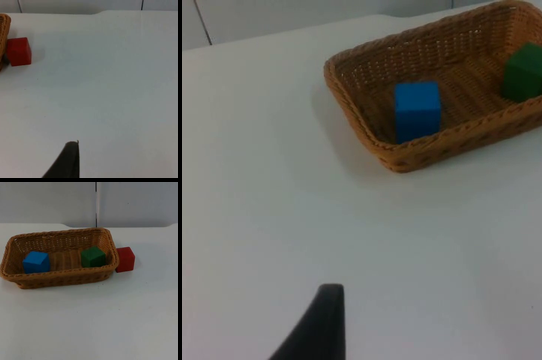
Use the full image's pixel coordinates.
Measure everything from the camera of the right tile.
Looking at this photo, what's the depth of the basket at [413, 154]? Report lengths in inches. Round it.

It's roughly 18 in from the lens.

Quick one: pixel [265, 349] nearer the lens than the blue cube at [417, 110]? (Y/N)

Y

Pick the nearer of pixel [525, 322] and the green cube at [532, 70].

It looks like pixel [525, 322] is nearer.

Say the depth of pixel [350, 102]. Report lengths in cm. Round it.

51 cm, roughly.

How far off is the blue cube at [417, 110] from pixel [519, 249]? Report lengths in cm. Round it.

Close to 18 cm.

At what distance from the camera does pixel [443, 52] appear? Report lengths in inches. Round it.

Approximately 24 in.

